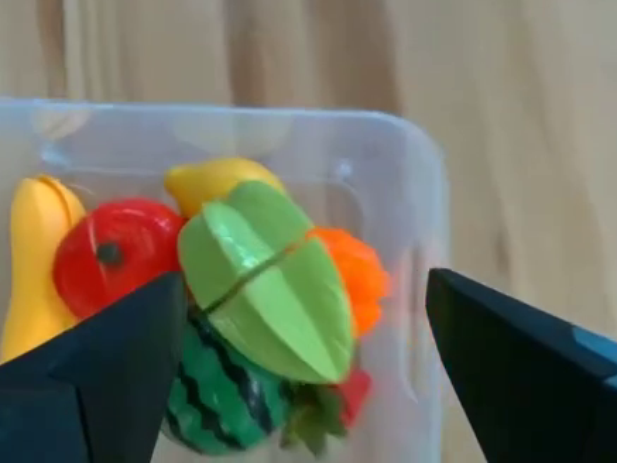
Input: Which has fewer pixel columns between it and the image's right edge: the yellow banana at 36,273 or the lemon at 219,178?
Output: The lemon
Input: Which edge should a side-to-side scan start from, left or right, if the yellow banana at 36,273 is meant to come ahead of the lemon at 219,178?
Output: Left
